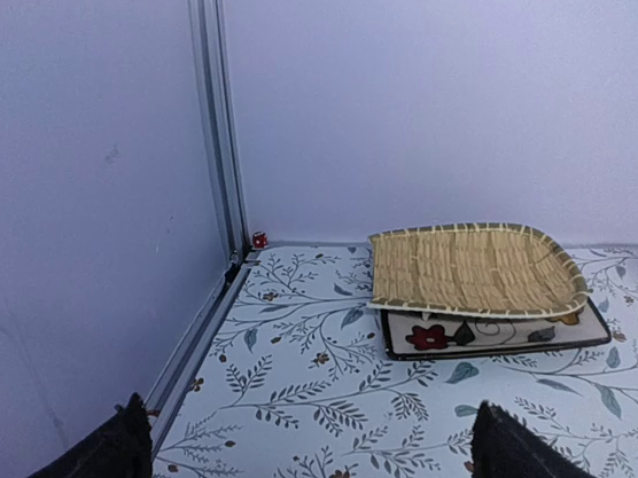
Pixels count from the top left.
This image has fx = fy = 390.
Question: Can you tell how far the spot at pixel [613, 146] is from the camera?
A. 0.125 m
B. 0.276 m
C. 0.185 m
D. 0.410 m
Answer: D

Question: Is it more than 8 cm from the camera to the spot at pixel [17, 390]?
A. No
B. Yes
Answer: B

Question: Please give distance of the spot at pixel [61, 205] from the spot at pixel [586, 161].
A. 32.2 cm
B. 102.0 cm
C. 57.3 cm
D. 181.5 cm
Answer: C

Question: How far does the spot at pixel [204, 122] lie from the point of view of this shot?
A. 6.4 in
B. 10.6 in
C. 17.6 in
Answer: C

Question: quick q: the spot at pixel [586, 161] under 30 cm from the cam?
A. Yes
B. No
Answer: B

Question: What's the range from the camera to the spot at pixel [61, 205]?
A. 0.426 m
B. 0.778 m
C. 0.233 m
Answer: C

